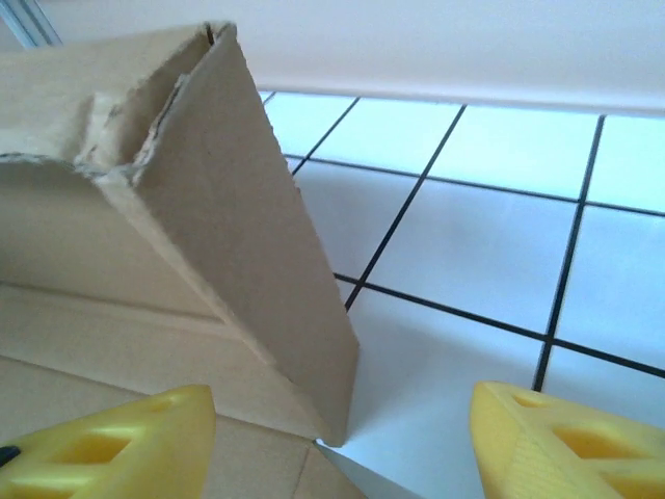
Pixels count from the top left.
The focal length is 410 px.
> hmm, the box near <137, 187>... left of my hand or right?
left
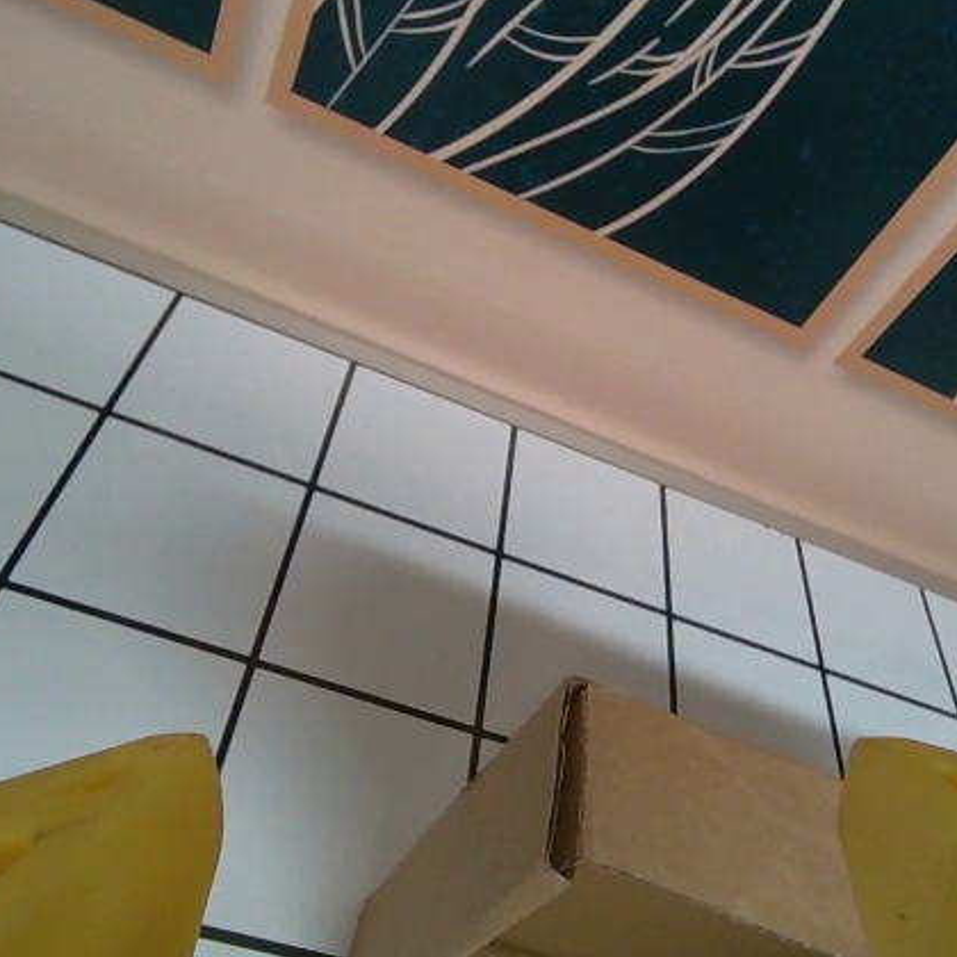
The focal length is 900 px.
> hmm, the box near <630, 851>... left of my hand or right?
right
